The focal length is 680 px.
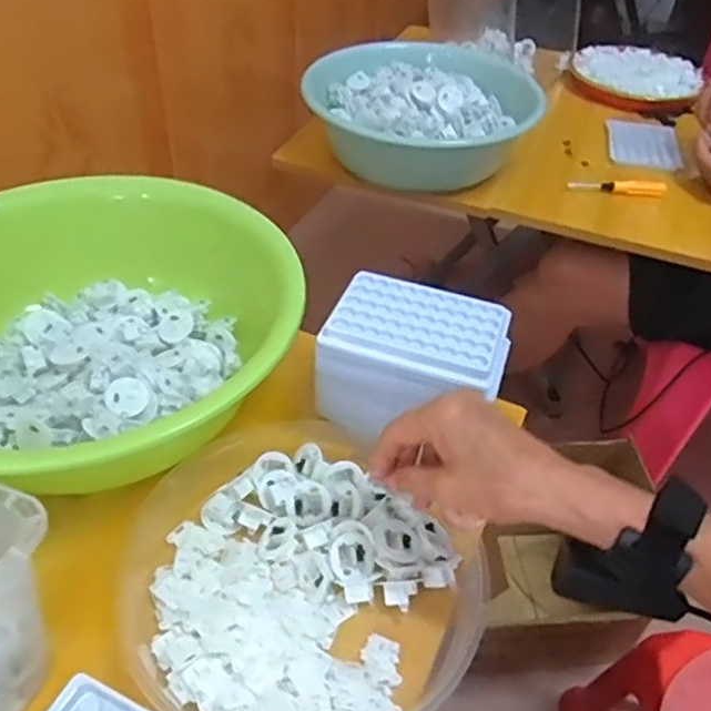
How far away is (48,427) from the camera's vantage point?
51.6 cm

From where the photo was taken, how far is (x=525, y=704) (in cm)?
92.3

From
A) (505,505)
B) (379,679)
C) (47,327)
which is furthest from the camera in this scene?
(47,327)

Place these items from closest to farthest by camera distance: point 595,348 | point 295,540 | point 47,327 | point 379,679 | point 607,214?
point 379,679 < point 295,540 < point 47,327 < point 607,214 < point 595,348

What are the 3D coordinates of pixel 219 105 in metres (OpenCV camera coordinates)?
(-0.243, -0.444, 1.218)

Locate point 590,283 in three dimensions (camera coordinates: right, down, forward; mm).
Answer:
(307, -94, 893)

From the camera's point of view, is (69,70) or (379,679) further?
(69,70)

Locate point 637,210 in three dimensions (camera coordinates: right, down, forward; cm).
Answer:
(35.0, -18.1, 84.9)

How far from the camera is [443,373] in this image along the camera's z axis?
1.568ft

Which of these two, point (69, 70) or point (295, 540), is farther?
point (69, 70)

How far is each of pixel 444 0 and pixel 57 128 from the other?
1.894ft

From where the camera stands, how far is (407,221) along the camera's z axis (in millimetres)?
1423

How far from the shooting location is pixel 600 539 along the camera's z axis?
1.167 ft

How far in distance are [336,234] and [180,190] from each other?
2.768 feet

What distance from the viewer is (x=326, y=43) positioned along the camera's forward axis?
5.474 ft

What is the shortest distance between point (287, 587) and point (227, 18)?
1027mm

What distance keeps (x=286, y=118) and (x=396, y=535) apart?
1041 mm

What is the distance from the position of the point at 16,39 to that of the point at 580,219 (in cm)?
70.1

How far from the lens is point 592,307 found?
921mm

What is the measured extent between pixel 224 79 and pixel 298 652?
1048 mm

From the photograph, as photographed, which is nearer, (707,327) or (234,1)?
(707,327)

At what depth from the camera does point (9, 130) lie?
2.722 ft

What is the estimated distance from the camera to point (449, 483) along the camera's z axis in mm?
388
